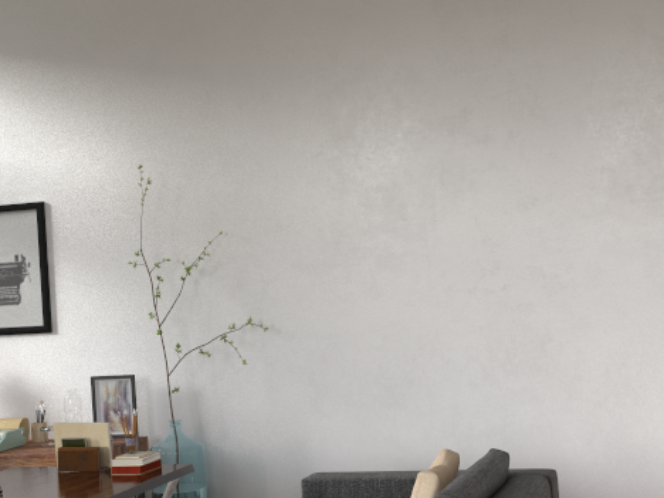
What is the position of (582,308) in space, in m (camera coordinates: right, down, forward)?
(1.37, 0.33, 6.84)

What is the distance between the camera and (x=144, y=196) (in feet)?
24.4

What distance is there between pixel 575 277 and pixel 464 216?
0.70 meters

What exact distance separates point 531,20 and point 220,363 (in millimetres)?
2690

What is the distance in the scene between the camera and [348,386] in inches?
286

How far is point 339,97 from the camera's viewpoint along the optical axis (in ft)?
23.8

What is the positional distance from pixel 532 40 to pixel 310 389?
2362mm

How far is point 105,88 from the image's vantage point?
7.73m

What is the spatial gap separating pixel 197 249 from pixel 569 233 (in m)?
2.21

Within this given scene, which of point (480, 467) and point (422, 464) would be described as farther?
point (422, 464)

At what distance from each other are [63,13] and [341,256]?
92.2 inches

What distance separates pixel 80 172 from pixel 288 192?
4.50 feet

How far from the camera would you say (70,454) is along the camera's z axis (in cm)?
619

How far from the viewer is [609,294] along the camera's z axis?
6.80 m

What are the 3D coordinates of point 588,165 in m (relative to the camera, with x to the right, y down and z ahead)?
(1.40, -0.46, 6.83)

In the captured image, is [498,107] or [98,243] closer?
[498,107]

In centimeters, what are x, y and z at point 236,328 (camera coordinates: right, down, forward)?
(-57, 47, 747)

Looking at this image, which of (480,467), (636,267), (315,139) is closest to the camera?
(480,467)

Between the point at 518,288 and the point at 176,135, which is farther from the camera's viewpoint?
the point at 176,135

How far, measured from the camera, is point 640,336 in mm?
6750

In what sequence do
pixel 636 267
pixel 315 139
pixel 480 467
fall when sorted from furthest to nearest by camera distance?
pixel 315 139 → pixel 636 267 → pixel 480 467

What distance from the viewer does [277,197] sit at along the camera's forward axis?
24.2 feet

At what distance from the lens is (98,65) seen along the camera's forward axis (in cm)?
775
